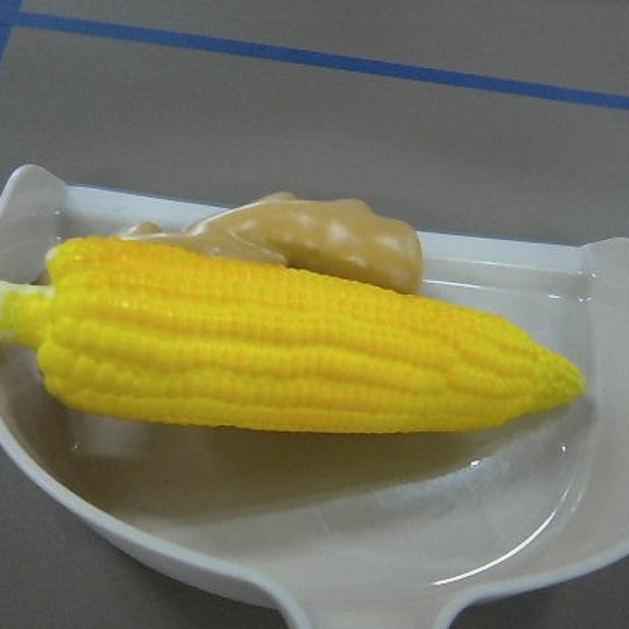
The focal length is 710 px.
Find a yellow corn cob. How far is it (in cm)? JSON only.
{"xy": [142, 330], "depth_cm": 18.1}
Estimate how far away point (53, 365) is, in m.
0.179
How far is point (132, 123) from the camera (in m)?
0.305
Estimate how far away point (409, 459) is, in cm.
24.5
